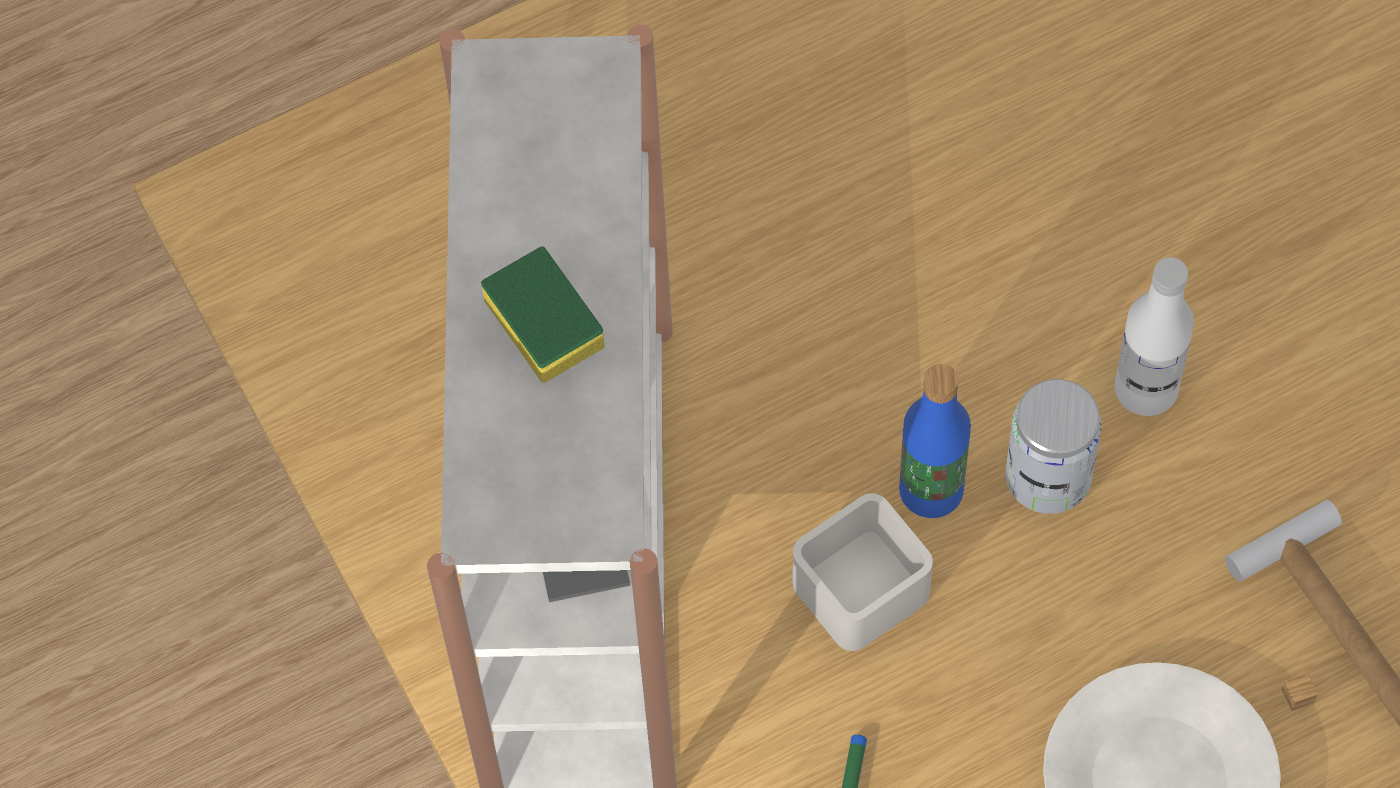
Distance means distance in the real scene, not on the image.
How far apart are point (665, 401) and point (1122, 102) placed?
1.799 feet

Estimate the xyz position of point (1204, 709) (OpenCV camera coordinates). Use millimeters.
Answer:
(452, 282, 3114)

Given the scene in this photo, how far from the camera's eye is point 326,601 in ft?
13.139

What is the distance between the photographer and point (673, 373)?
129.31 inches

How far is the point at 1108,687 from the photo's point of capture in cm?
311.7

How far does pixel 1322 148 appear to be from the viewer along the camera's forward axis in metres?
3.374

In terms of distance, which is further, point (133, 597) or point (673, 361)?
point (133, 597)

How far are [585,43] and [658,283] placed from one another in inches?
16.41

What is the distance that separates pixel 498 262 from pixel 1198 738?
2.693 feet

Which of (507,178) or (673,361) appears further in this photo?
(673,361)

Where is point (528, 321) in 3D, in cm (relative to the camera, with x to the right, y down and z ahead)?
(-13.2, -5.6, 267.6)

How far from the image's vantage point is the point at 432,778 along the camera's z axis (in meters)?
3.908

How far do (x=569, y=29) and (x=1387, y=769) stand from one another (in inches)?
42.40

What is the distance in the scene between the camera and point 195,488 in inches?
160.27

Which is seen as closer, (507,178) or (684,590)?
(507,178)

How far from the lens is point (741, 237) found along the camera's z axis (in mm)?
3346

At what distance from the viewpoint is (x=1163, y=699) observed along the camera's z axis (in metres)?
3.121
